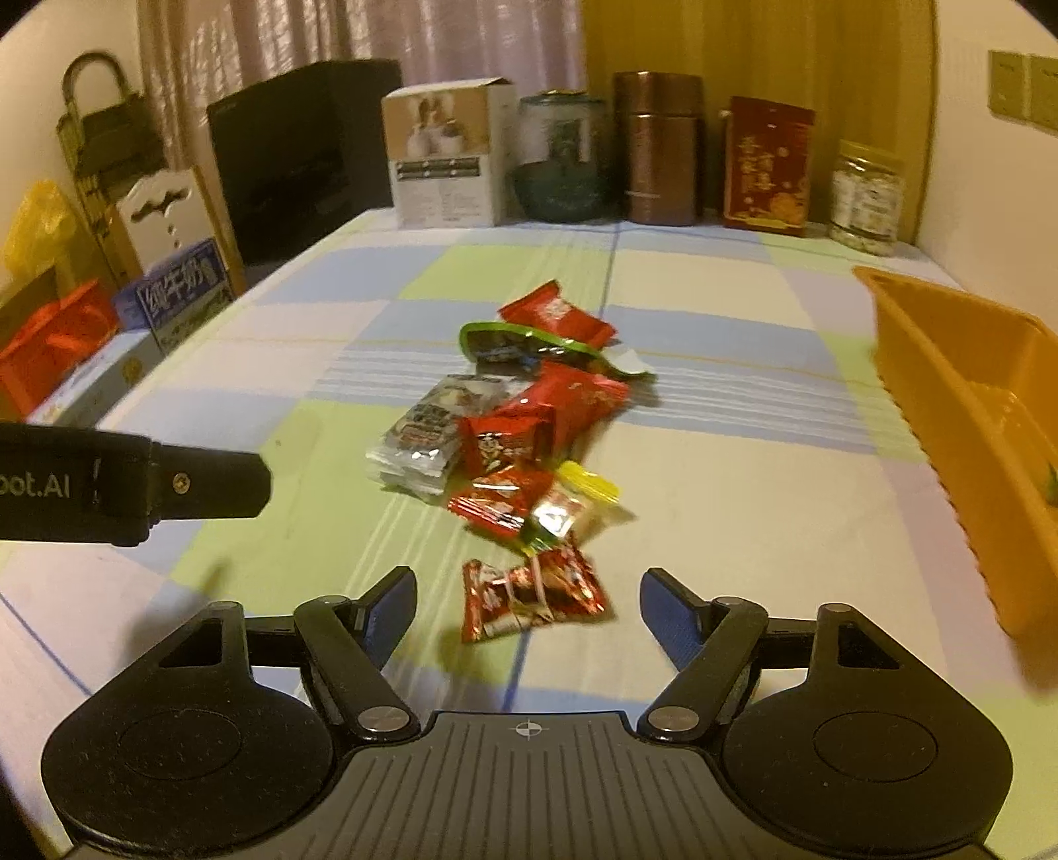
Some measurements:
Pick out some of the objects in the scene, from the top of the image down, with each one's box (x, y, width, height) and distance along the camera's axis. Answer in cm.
brown metal canister: [614, 71, 91, 155]; 45.8 cm
white cardboard box: [382, 77, 136, 151]; 48.7 cm
glass jar: [512, 91, 98, 132]; 51.1 cm
glass jar: [829, 140, 74, 115]; 42.2 cm
blue milk carton box: [114, 239, 120, 116]; 68.8 cm
red candy wrapper: [499, 280, 117, 69]; 31.6 cm
green snack packet: [460, 322, 195, 56]; 28.7 cm
red candy wrapper: [493, 361, 137, 93]; 23.4 cm
clear plastic snack packet: [366, 374, 143, 127]; 22.2 cm
red candy wrapper: [460, 414, 88, 64]; 22.3 cm
clear plastic snack packet: [522, 460, 98, 91]; 20.6 cm
red candy wrapper: [448, 465, 105, 77]; 20.3 cm
red candy wrapper: [462, 543, 146, 99]; 17.5 cm

